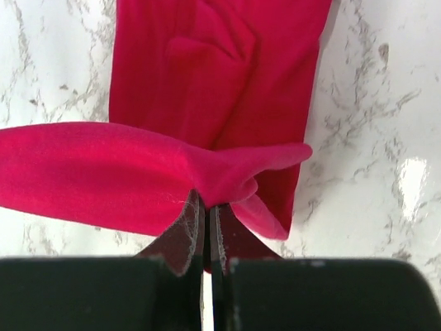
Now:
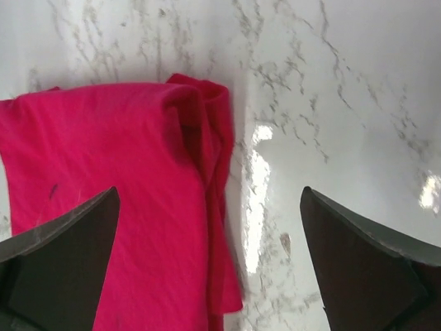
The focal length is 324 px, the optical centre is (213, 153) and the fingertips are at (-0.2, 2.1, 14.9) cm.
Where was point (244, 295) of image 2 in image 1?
[337, 111]
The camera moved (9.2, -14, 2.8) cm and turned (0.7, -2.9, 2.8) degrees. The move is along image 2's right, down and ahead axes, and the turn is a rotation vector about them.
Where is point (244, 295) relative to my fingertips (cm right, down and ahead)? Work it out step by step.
Match in image 1: (337, 111)
Lens distortion: small
With the camera's turn undone = (337, 111) rotated by (-0.7, 2.9, -2.8) degrees = (354, 108)
Disparity in y = 108 − 295 = -187 px
Pixels from centre = 108 − 153 = -45 px
Depth = (focal length × move down − pixels from centre × move ahead) / disparity = (324 × (-14) − (-45) × 2.8) / (-187) = (-4536 − (-126)) / (-187) = -4410 / (-187) = 23.6 cm
Right of the camera = (x − centre x) × depth / focal length = (244 − 213) × 23.6 / 324 = 2.3 cm
Down from the camera = (y − centre y) × depth / focal length = (295 − 153) × 23.6 / 324 = 10.3 cm
Offset = (right, down, depth) − fingertips = (2.3, 10.3, 23.6) − (-0.2, 2.1, 14.9) = (2.5, 8.2, 8.7) cm
Is that point where the fingertips would close? no
